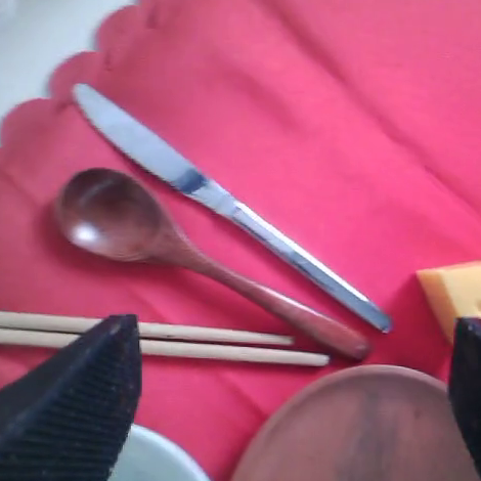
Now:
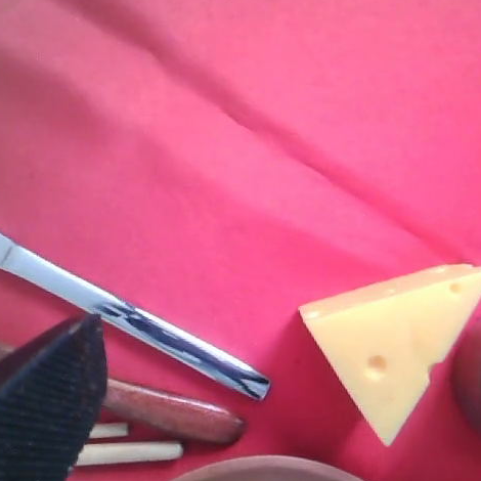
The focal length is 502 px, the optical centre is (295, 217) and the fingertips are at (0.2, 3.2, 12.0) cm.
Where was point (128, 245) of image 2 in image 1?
[305, 208]
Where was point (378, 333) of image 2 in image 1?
out of view
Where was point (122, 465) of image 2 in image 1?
[285, 365]
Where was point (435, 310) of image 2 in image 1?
out of view
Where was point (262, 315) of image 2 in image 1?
[389, 273]
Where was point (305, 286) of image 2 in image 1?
[421, 257]
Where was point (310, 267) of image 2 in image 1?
[425, 245]
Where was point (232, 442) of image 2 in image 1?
[362, 359]
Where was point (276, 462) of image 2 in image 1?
[398, 370]
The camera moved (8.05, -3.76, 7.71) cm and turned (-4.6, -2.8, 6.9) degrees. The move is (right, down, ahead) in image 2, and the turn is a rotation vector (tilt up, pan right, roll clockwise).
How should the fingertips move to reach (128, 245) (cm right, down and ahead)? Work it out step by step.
In image 1: (305, 208)
Lens distortion: small
With the camera's turn undone = (305, 208) rotated by (4.6, 2.8, -6.9) degrees = (326, 165)
Shift in x = 326 - 128 = 198 px
Pixels from centre = 326 - 295 = 31 px
Depth = (focal length × move right - pixels from centre × move ahead) / shift = (502 × 8.05 - 31 × 7.71) / 198 = (4041.1 - 239.01) / 198 = 3802.09 / 198 = 19.2 cm
Right of the camera = (x - centre x) × depth / focal length = (128 - 295) × 19.2 / 502 = -6.4 cm
Down from the camera = (y - centre y) × depth / focal length = (245 - 217) × 19.2 / 502 = 1.1 cm
From the fingertips = (right, down, depth) - fingertips = (-6.4, 1.1, 19.2) - (0.2, 3.2, 12.0) = (-6.6, -2.1, 7.2) cm
Between the fingers? no
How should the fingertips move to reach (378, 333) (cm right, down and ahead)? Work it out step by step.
In image 1: out of view, so can't triangulate
Depth by eye ≈ 17.2 cm
Right of the camera = (x - centre x) × depth / focal length = (378 - 295) × 17.2 / 502 = 2.8 cm
Down from the camera = (y - centre y) × depth / focal length = (333 - 217) × 17.2 / 502 = 4.0 cm
From the fingertips = (right, down, depth) - fingertips = (2.8, 4.0, 17.2) - (0.2, 3.2, 12.0) = (2.6, 0.8, 5.2) cm
Between the fingers? no
